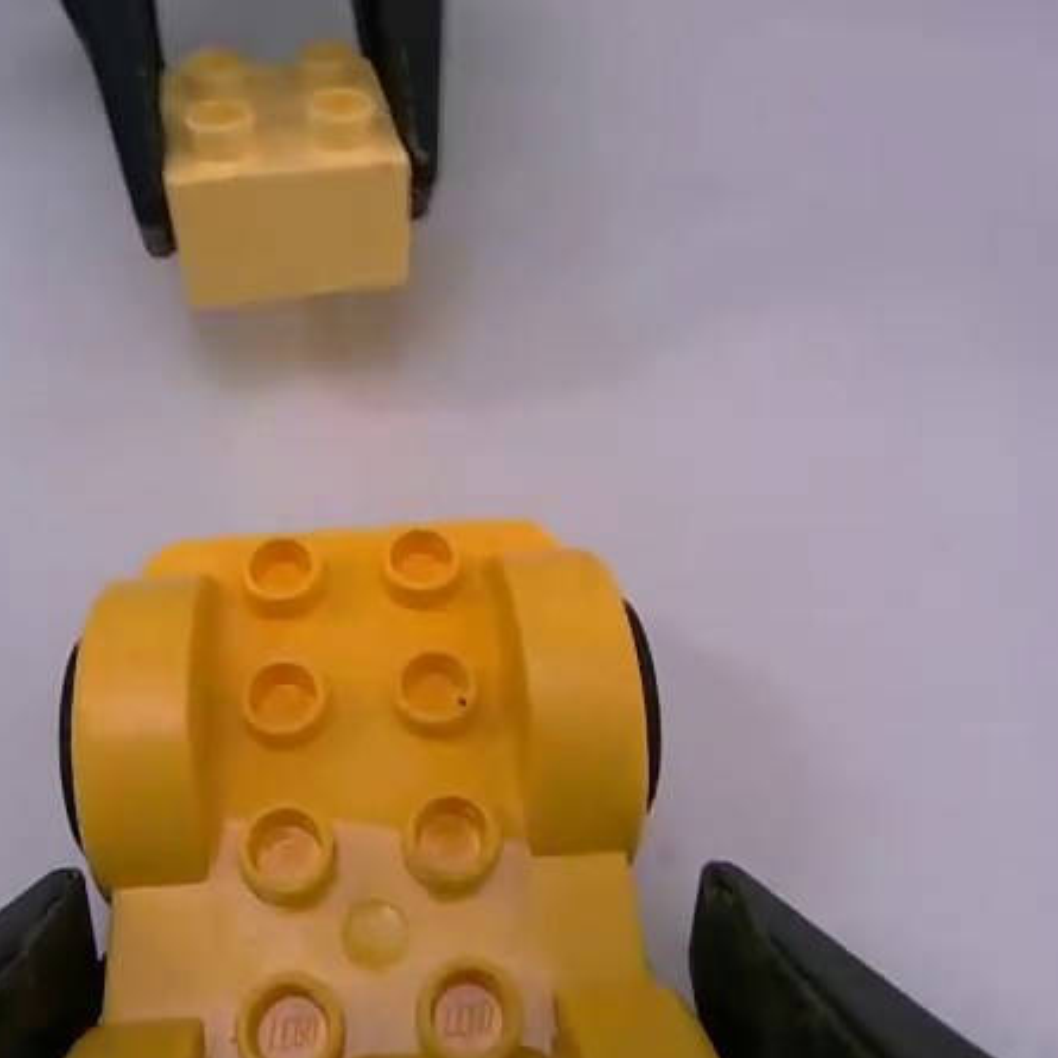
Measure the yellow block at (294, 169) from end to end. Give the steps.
Physical size ≈ 3.2 cm
Opposite edges: (167, 184), (406, 156)
Size in the image = sqrt((406 - 167)^2 + (184 - 156)^2) = 241 px
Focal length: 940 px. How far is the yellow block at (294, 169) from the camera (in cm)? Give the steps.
Depth = focal length * physical size / size in the image = 940 * 3.2 / 241 = 12.5 cm
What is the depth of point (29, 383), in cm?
15.8
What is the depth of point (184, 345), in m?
0.16
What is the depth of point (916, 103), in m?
0.19
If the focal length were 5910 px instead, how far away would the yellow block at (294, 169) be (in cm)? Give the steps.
Depth = focal length * physical size / size in the image = 5910 * 3.2 / 241 = 78.5 cm
